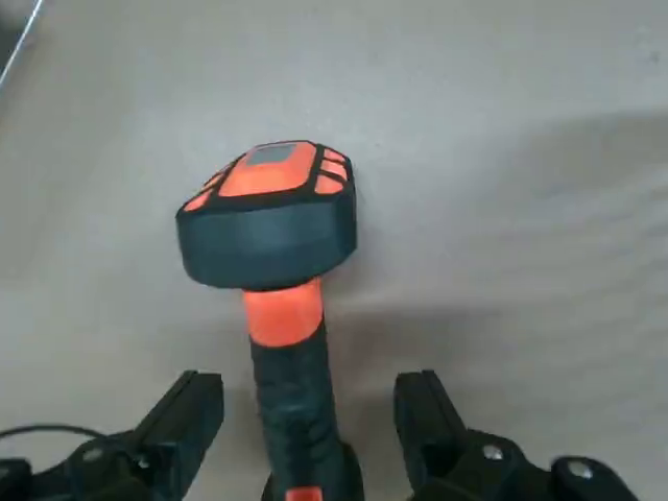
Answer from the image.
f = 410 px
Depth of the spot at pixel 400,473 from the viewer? Estimated at 23.0 centimeters.
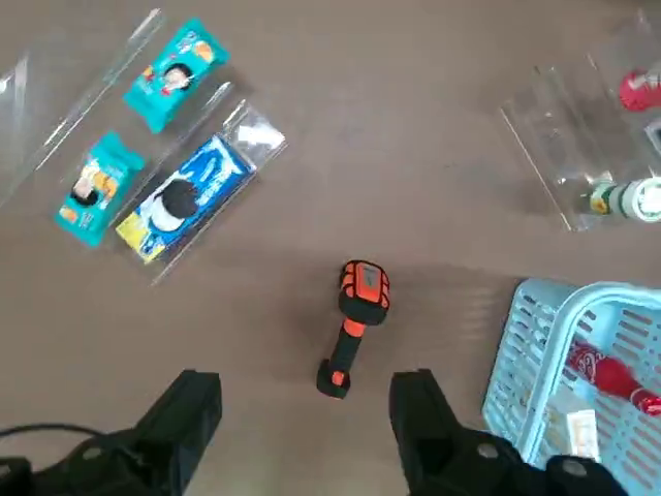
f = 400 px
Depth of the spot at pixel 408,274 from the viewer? Estimated at 61.9 centimeters.
